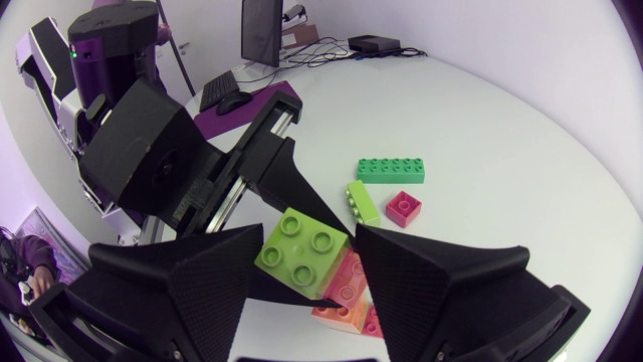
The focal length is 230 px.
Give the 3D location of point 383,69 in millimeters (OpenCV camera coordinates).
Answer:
(225, -319, 662)

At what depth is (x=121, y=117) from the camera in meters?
0.056

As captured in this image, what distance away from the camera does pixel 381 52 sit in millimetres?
748

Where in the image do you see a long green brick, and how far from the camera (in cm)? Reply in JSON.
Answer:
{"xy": [392, 169], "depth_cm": 30.2}

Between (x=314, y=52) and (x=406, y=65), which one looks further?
(x=314, y=52)

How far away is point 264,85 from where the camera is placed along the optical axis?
783 mm

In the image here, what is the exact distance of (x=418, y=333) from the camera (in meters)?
0.058

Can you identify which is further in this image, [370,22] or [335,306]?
[370,22]

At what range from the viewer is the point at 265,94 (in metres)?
0.701

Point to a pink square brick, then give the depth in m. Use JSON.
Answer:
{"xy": [404, 208], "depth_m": 0.257}

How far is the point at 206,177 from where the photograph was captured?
0.105 meters

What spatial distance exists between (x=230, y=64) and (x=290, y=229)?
8.560 ft

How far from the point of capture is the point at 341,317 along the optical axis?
0.131m

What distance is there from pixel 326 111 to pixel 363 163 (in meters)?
0.236

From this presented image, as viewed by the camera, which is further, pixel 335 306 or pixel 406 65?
pixel 406 65

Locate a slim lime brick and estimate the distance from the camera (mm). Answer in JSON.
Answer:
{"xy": [361, 202], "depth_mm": 257}

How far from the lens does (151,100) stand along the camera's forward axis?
0.201 feet

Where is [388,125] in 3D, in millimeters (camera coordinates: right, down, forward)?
(144, -85, 417)

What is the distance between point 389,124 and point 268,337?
0.398 metres

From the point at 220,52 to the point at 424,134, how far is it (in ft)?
8.023
